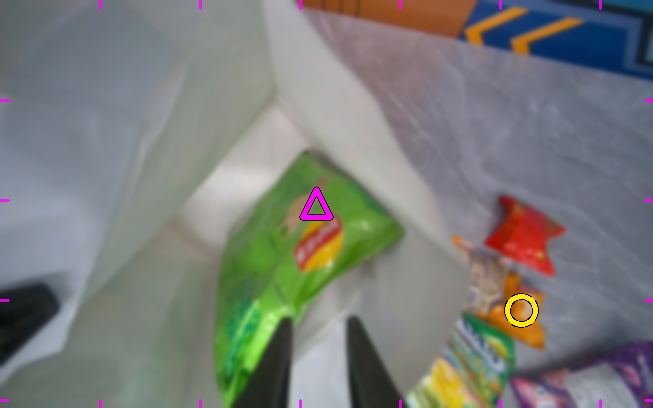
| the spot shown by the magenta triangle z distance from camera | 17.1 cm. |
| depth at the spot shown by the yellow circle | 30.0 cm. |
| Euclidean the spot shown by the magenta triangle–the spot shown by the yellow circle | 32.6 cm. |
